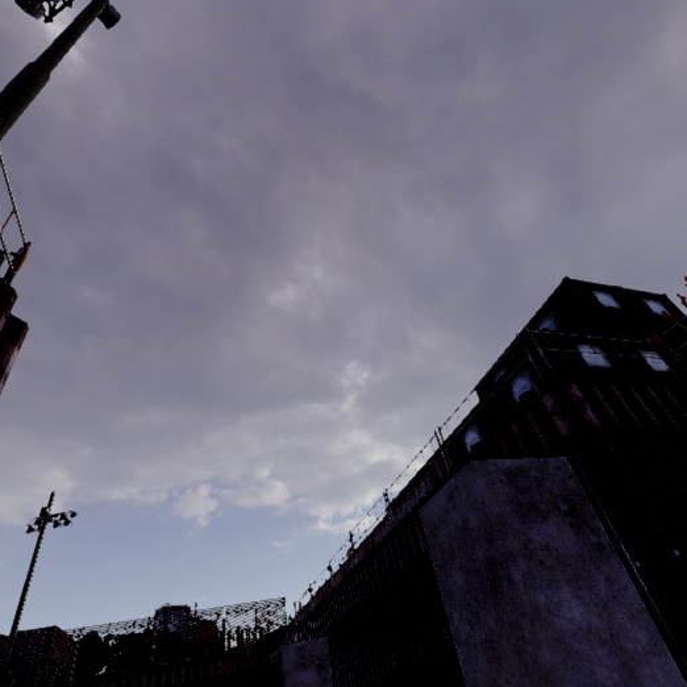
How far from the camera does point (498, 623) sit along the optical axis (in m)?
1.69

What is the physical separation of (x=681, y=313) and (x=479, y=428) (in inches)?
336

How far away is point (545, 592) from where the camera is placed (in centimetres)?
162

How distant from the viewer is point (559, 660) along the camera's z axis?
4.81 ft

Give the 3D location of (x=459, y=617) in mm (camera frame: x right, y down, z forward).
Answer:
(555, 1298, 1941)

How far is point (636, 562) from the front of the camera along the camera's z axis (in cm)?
563

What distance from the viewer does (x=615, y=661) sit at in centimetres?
151

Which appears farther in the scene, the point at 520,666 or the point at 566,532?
the point at 566,532

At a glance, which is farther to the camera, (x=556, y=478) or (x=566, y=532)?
(x=556, y=478)

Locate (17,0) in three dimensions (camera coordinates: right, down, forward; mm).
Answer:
(-7807, -8265, 10834)

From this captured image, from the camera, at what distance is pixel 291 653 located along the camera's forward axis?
5401 millimetres

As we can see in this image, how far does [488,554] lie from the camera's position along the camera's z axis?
1.78 m

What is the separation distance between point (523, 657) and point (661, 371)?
12.7 m

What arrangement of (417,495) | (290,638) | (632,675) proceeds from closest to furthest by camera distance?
(632,675)
(417,495)
(290,638)

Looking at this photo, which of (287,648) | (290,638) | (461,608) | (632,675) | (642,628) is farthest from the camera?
(290,638)

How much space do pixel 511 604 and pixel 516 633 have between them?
10cm

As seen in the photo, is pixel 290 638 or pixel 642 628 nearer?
pixel 642 628

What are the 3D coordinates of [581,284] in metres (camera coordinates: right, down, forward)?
(7.89, -1.94, 13.46)

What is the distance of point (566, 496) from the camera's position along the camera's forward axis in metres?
1.97

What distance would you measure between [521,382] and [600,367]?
2.00m

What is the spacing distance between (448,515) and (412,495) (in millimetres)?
15921

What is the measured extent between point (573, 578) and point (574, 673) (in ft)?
1.13

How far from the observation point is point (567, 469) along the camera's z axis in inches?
82.5
